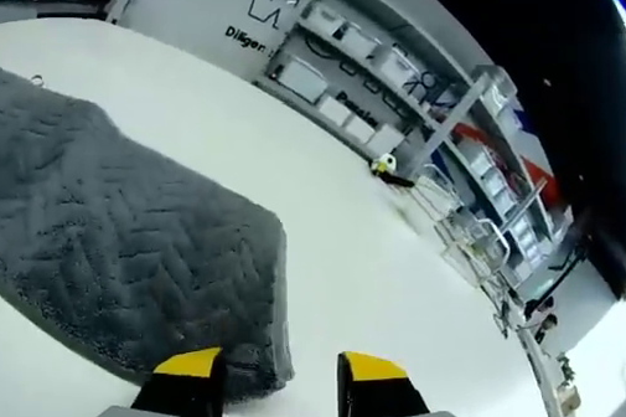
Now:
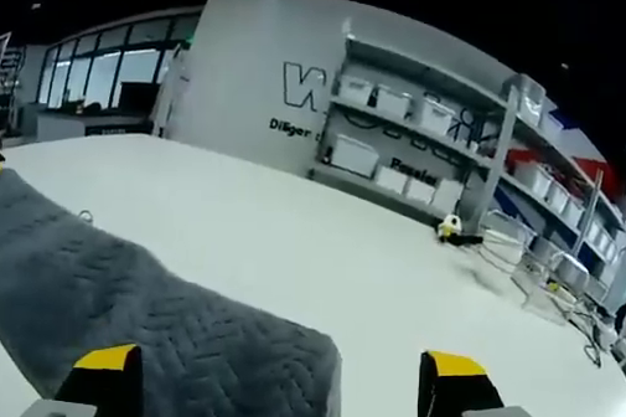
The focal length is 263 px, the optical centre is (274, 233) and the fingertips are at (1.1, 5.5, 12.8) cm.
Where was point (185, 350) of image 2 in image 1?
[137, 204]
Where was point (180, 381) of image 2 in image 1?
[129, 234]
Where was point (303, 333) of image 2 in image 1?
[251, 207]
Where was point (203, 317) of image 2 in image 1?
[155, 176]
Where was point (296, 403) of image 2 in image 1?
[248, 271]
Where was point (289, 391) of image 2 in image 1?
[242, 257]
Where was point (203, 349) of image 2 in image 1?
[156, 205]
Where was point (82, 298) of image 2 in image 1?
[29, 151]
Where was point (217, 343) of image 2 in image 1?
[170, 202]
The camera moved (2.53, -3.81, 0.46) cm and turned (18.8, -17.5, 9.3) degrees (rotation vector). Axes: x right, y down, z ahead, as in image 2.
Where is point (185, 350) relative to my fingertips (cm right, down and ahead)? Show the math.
Match in image 1: (137, 204)
Lens distortion: too large to triangulate
Estimated depth ≈ 16.9 cm
Right of the camera ≈ -6.5 cm
Down from the camera ≈ 8.5 cm
Offset = (right, down, depth) - fingertips = (-6.5, 8.5, 16.9) - (1.1, 5.5, 12.8) = (-7.6, 3.0, 4.1) cm
Between the fingers? no
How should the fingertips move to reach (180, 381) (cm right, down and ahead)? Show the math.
Match in image 1: (129, 234)
Lens distortion: too large to triangulate
Estimated depth ≈ 14.5 cm
Right of the camera ≈ -6.2 cm
Down from the camera ≈ 9.7 cm
Offset = (right, down, depth) - fingertips = (-6.2, 9.7, 14.5) - (1.1, 5.5, 12.8) = (-7.3, 4.2, 1.7) cm
Between the fingers? no
